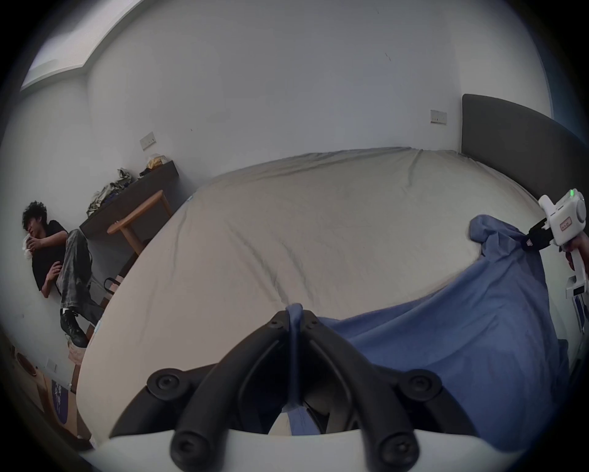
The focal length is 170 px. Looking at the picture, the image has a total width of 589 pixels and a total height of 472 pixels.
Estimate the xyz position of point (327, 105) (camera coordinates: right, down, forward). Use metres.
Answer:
(0.199, -0.792, 0.850)

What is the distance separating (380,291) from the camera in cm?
27.1

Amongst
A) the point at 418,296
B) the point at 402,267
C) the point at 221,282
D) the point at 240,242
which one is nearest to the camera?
the point at 418,296

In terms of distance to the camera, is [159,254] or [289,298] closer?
[289,298]

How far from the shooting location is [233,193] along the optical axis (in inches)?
29.77

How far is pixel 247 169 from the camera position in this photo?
3.407 feet

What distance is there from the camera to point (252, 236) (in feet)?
1.524

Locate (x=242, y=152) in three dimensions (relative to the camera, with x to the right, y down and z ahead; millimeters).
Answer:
(-347, -561, 1046)

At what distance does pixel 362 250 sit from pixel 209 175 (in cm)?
120.6

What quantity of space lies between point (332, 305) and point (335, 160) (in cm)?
79.4

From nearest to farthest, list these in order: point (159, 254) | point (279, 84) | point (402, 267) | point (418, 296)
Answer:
point (418, 296) < point (402, 267) < point (159, 254) < point (279, 84)

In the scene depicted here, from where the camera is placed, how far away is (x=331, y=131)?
95.5cm

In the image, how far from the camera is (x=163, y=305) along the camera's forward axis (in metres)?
0.320

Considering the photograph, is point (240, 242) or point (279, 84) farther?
point (279, 84)

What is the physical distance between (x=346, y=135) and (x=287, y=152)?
402mm

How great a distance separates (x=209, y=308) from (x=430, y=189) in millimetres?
755

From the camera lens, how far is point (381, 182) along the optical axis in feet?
1.919

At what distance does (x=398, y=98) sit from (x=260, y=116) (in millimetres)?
907

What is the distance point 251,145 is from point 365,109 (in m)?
0.768

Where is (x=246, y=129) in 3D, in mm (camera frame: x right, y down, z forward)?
(-306, -682, 950)

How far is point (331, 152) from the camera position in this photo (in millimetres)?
1014

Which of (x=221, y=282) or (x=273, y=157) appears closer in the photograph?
(x=221, y=282)

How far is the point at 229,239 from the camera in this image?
0.473 metres
